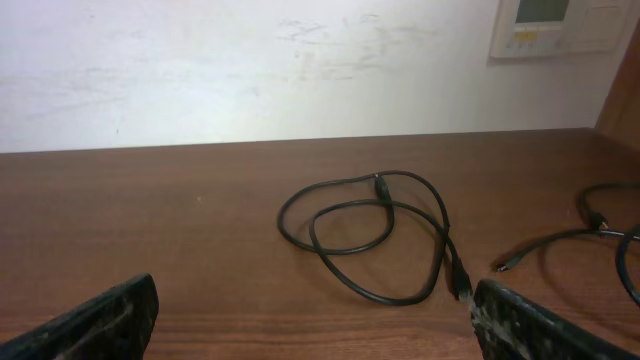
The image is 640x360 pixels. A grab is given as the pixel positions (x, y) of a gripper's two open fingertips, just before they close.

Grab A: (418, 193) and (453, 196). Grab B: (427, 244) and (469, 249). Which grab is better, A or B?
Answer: B

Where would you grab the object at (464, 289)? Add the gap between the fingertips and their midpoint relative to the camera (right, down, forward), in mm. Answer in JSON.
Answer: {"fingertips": [[432, 222], [456, 223]], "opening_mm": 28, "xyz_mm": [153, 54, 388]}

